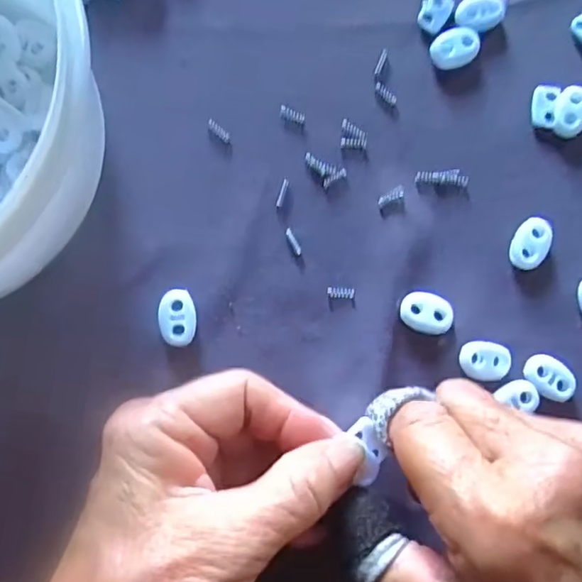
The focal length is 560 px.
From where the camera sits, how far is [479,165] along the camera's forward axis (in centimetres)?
25.5

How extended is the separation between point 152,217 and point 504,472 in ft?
0.553

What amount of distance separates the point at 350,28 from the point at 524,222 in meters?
0.118

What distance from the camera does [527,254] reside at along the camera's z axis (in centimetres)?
24.6

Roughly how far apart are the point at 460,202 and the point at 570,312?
0.068 meters

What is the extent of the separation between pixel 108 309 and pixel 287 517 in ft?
0.395

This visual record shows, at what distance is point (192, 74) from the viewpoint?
25.3cm

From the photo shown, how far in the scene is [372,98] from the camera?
9.98 inches

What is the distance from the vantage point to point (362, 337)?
239 millimetres

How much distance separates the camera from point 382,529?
18.6 cm

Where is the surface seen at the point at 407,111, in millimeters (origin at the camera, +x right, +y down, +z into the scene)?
(53, -81, 255)

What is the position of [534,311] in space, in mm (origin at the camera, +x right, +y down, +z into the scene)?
(107, 9, 248)

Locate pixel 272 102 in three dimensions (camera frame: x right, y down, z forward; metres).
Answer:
(-0.008, -0.085, 0.253)

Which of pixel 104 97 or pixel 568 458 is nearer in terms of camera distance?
pixel 568 458

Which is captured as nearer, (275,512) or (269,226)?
(275,512)

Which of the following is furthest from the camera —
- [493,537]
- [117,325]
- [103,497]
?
[117,325]

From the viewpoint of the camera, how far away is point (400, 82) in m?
0.255

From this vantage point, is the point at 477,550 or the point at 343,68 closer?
the point at 477,550

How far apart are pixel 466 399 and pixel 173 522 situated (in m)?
0.100

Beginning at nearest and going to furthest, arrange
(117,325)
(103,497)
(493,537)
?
(493,537) → (103,497) → (117,325)

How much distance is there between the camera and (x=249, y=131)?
0.824 feet

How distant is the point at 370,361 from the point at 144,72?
0.160m

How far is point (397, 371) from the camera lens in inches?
9.52
